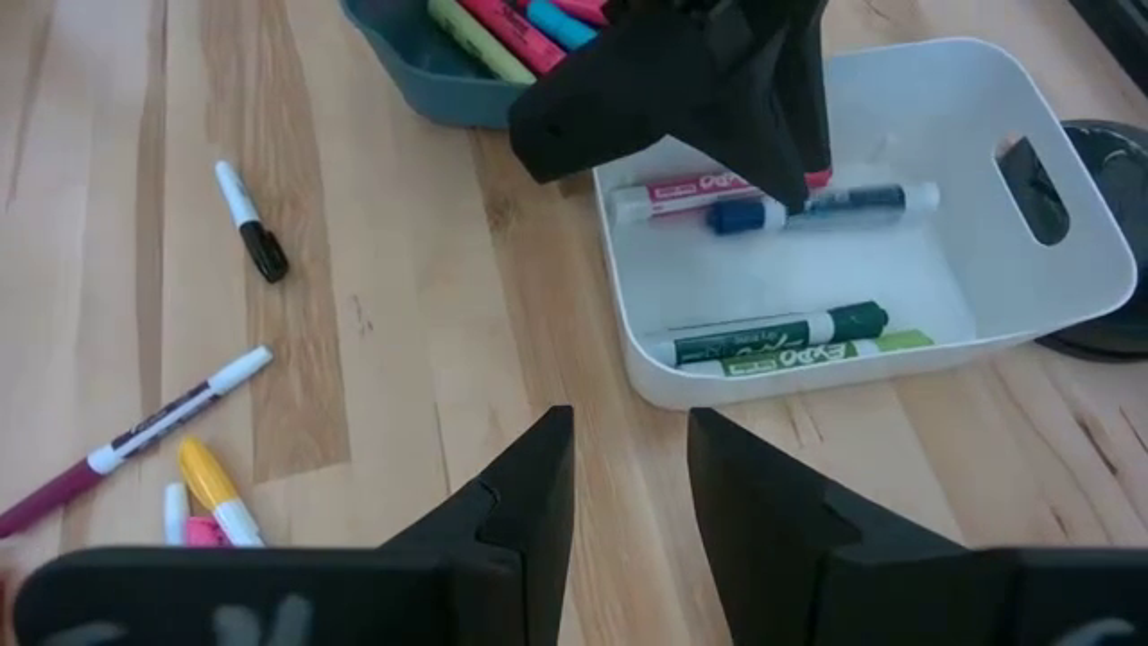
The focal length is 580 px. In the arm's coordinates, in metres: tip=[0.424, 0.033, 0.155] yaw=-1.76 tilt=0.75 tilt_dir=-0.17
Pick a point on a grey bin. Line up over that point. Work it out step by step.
Grey bin: pixel (449, 87)
Spot straight below the gripper: (604, 508)
Gap right in the picture ≈ -0.080 m
Gap up in the picture ≈ 0.205 m
Picture right, in the arm's axes = (cos(yaw), sin(yaw)) = (cos(-1.76), sin(-1.76)) = (-0.188, -0.982)
Picture up, in the arm's axes = (-sin(yaw), cos(yaw)) = (0.982, -0.188)
Move = gap right × picture right + gap up × picture up = -0.080 × (-0.188, -0.982) + 0.205 × (0.982, -0.188) = (0.216, 0.040) m
Goal = tip + move = (0.424, 0.033) + (0.216, 0.040) = (0.640, 0.073) m
Distance to move = √(0.216² + 0.040²) = 0.220 m
Already lined up (within 0.02 m)? 0.220 ≥ 0.02, so no
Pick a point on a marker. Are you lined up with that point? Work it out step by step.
Marker: pixel (110, 456)
Spot straight below the gripper: (604, 508)
Gap right in the picture ≈ -0.229 m
Gap up in the picture ≈ 0.019 m
Picture right, in the arm's axes = (cos(yaw), sin(yaw)) = (cos(-1.76), sin(-1.76)) = (-0.188, -0.982)
Picture up, in the arm's axes = (-sin(yaw), cos(yaw)) = (0.982, -0.188)
Move = gap right × picture right + gap up × picture up = -0.229 × (-0.188, -0.982) + 0.019 × (0.982, -0.188) = (0.062, 0.221) m
Goal = tip + move = (0.424, 0.033) + (0.062, 0.221) = (0.486, 0.254) m
Distance to move = √(0.062² + 0.221²) = 0.230 m
Lined up (within 0.02 m)? 0.230 ≥ 0.02, so no
